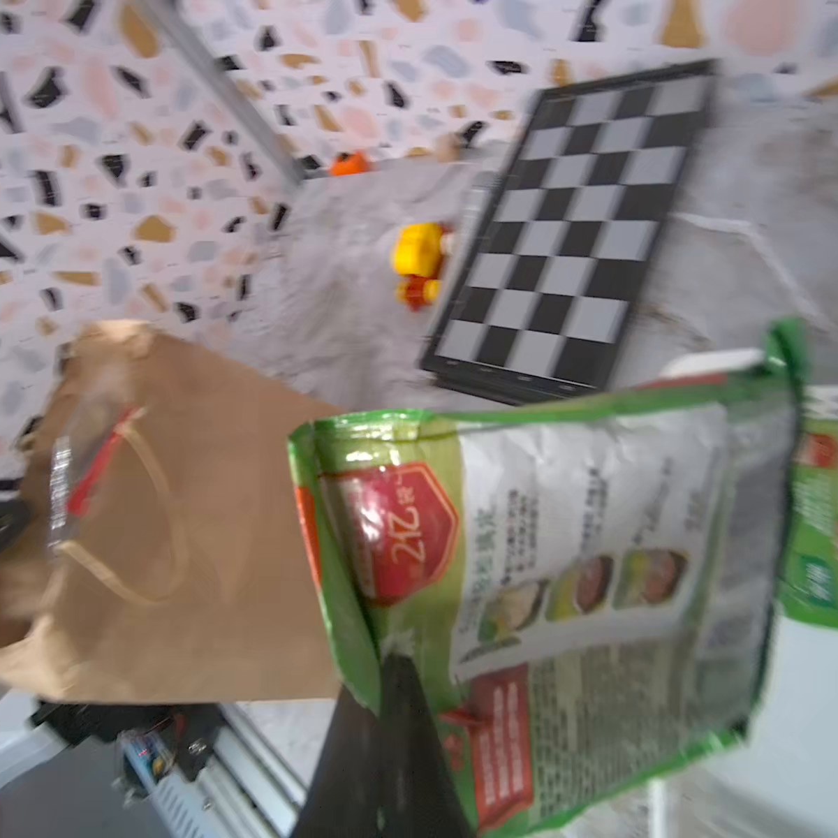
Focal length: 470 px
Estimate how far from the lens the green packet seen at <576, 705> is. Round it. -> 0.11 m, roughly.
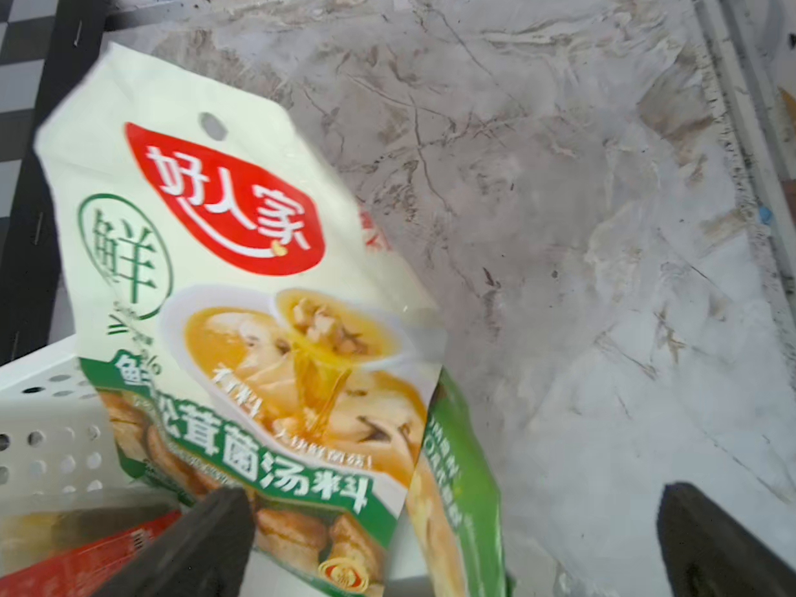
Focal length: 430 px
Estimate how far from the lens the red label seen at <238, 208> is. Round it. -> 0.15 m, roughly.
